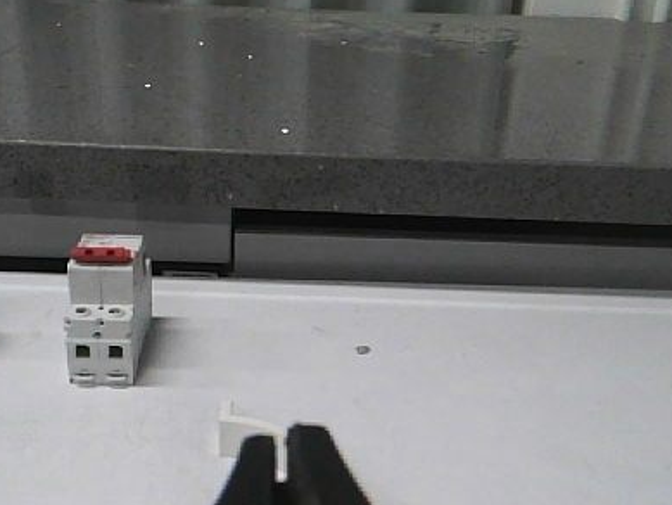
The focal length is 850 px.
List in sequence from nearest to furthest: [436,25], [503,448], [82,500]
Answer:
1. [82,500]
2. [503,448]
3. [436,25]

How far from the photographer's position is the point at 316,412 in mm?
454

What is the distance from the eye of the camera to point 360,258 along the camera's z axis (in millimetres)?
594

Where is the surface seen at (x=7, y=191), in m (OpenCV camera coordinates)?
(-0.212, -0.040, 0.539)

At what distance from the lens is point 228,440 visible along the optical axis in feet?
1.356

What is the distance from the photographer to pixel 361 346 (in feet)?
1.700

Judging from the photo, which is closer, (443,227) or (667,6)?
(443,227)

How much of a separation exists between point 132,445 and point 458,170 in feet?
0.869

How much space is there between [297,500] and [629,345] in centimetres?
48.8

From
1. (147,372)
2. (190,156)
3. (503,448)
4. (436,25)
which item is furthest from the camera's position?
(436,25)

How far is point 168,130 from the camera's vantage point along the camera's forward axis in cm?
56.8

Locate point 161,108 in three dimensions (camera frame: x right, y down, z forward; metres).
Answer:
(-0.127, -0.105, 0.614)

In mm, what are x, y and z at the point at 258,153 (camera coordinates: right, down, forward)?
(-49, -63, 538)

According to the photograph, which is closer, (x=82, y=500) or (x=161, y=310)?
(x=82, y=500)

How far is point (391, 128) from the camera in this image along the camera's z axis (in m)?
0.600

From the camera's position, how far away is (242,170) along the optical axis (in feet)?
1.771

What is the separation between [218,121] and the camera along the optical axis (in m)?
0.591

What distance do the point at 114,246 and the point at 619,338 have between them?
0.316 m

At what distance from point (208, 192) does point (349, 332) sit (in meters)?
0.128

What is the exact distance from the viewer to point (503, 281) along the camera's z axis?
0.607 metres

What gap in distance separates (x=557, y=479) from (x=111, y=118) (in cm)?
37.1

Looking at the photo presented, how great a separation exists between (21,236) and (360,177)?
0.764 feet
